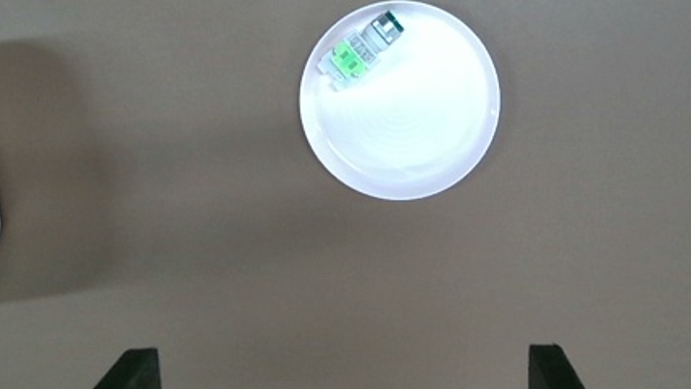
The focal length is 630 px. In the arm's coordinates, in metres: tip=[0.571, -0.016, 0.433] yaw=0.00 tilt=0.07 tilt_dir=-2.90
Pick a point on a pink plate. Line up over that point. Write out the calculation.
Pink plate: at (417, 138)
Where the gripper would land: (399, 134)
Gap right in the picture ~ 0.017 m
Gap up in the picture ~ -0.004 m
Picture right, in the arm's axes = (cos(yaw), sin(yaw)) = (cos(0.00), sin(0.00)) = (1.000, 0.000)
Picture up, in the arm's axes = (-sin(yaw), cos(yaw)) = (0.000, 1.000)
Move = gap right * picture right + gap up * picture up = 0.017 * (1.000, 0.000) + (-0.004) * (0.000, 1.000) = (0.017, -0.004) m
Goal = tip + move = (0.571, -0.016) + (0.017, -0.004) = (0.588, -0.020) m
Length of the move = sqrt(0.017**2 + (-0.004)**2) = 0.017 m
Lined up before the move (within 0.02 m)? 0.017 < 0.02, so yes
